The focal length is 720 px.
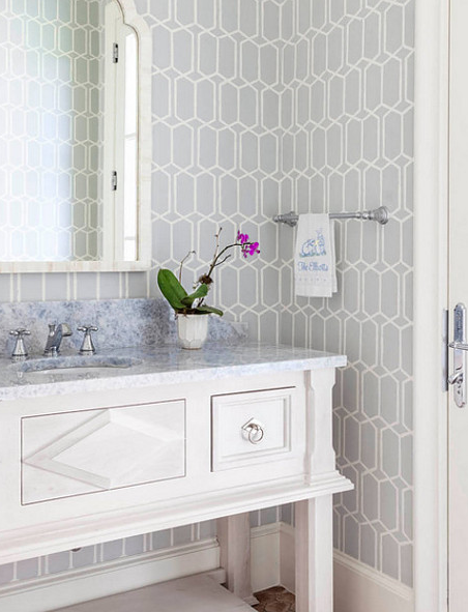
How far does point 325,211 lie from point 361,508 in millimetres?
906

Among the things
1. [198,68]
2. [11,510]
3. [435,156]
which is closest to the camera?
[11,510]

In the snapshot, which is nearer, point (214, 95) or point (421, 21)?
point (421, 21)

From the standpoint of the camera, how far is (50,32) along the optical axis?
196 centimetres

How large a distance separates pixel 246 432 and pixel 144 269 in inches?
24.7

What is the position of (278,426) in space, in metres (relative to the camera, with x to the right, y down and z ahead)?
(0.11, 0.31, 1.85)

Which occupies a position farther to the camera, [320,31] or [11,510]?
[320,31]

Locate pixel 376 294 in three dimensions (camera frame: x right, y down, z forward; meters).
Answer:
(0.41, -0.03, 2.07)

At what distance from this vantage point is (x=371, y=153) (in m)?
2.08

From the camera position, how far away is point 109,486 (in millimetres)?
1600

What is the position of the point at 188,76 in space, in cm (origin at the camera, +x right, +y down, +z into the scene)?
(-14, -72, 223)

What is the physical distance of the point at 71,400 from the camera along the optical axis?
155cm

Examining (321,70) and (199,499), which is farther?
(321,70)

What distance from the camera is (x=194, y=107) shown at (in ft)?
7.37

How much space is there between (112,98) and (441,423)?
1.28 meters

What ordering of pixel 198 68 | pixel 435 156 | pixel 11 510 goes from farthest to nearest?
pixel 198 68 → pixel 435 156 → pixel 11 510

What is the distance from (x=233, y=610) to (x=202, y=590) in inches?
6.4

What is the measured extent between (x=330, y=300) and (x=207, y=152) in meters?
0.61

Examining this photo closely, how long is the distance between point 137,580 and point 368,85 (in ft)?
5.32

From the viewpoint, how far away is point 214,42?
2277mm

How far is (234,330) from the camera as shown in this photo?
2313mm

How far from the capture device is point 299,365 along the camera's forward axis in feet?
6.05

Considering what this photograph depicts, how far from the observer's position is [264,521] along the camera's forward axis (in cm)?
245
